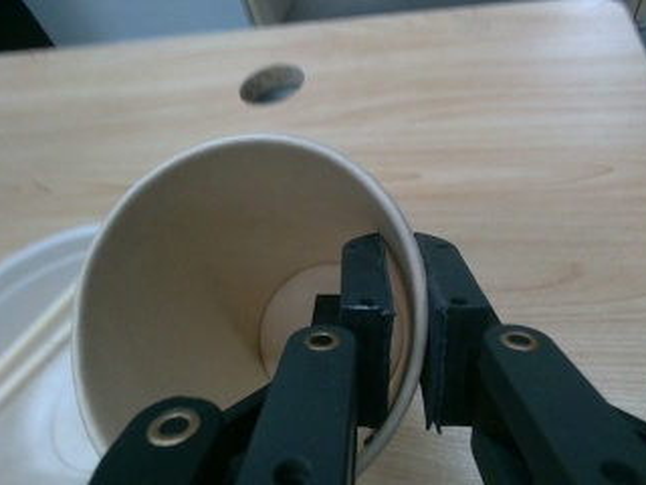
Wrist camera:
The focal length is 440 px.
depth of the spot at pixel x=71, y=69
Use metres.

~0.42m

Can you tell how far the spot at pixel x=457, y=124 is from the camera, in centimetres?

~26cm

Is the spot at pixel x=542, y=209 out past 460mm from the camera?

no

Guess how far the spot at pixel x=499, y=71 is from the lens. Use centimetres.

~28cm

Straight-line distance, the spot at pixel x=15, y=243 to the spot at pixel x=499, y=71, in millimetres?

~328mm

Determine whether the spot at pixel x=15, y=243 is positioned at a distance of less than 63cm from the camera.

yes

